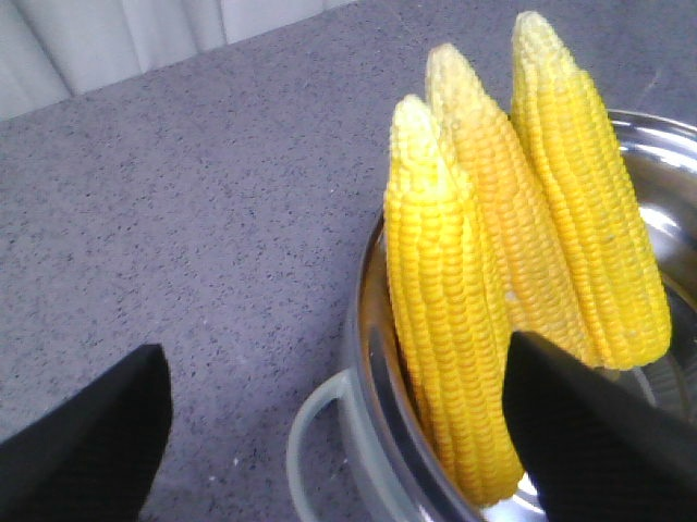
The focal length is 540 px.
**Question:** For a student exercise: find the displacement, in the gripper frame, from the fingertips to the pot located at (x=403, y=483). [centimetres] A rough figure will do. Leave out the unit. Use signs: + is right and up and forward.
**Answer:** [3, -8, 5]

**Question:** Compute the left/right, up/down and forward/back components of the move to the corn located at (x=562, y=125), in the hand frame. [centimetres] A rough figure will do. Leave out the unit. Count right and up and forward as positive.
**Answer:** [11, 3, 15]

